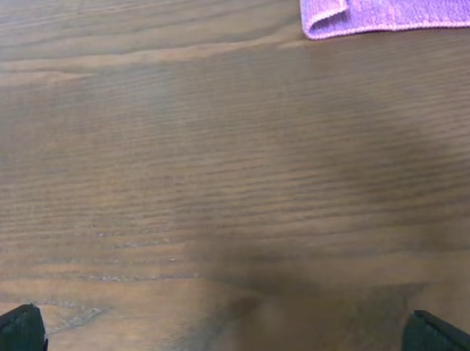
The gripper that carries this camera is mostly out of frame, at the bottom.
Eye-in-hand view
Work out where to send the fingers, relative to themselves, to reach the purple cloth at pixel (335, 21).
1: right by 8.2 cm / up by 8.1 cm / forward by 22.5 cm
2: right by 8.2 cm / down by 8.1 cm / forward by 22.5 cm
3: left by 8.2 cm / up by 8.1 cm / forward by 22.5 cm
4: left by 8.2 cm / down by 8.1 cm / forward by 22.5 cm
1: right by 8.2 cm / up by 8.1 cm / forward by 22.5 cm
